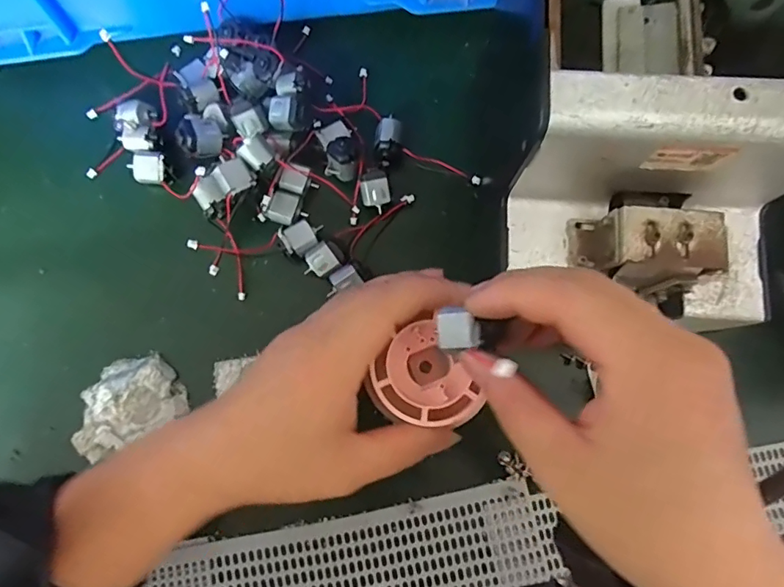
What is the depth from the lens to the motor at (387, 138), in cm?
32.3
